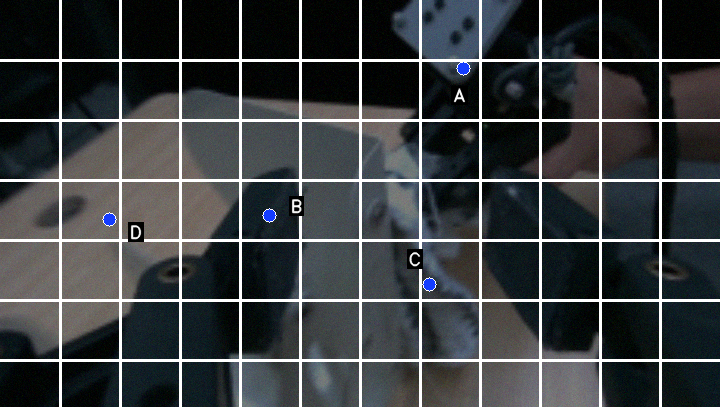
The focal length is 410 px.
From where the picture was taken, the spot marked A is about 166 millimeters away.
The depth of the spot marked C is 189 millimeters.
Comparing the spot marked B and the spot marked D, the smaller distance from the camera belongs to the spot marked B.
